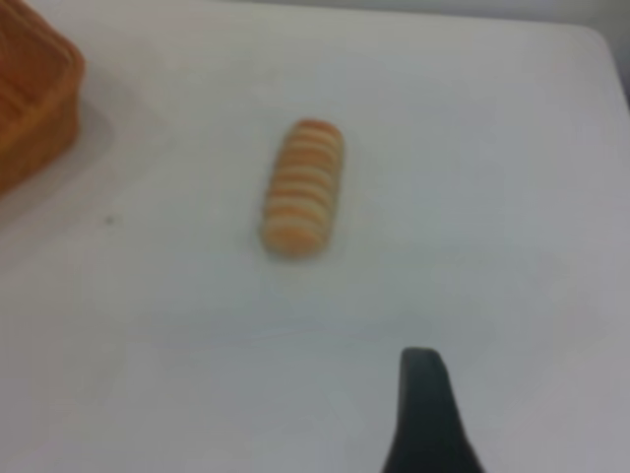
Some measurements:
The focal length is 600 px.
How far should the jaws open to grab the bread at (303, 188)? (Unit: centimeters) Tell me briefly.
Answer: It's about 6.3cm across.
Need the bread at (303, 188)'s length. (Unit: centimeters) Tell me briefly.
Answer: Approximately 13.3cm.
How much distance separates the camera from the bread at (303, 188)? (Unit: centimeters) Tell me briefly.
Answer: It's 51.2cm away.
